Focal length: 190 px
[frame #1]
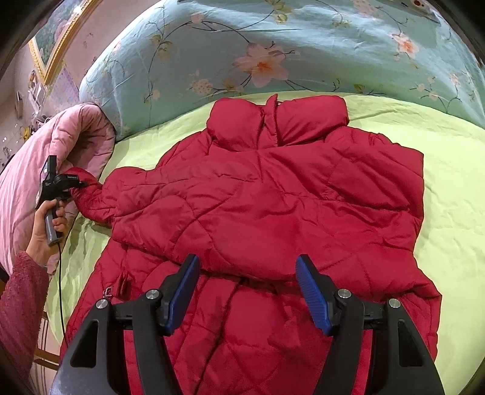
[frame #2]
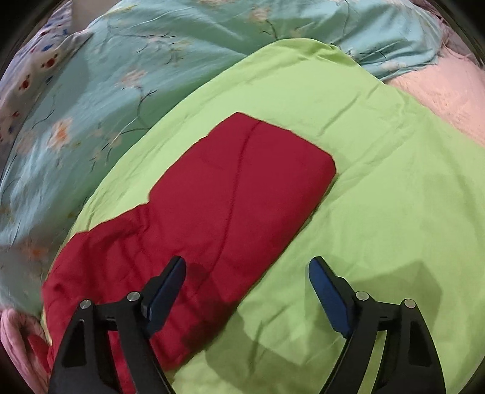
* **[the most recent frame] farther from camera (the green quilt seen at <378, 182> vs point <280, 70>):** point <280, 70>
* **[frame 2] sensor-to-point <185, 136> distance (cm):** 24.1
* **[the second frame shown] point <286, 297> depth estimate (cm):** 10.8
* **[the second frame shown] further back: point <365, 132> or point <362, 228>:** point <365, 132>
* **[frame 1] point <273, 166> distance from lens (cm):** 21.3
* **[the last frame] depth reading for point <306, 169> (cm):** 12.5
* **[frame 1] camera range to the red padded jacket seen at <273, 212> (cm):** 17.9
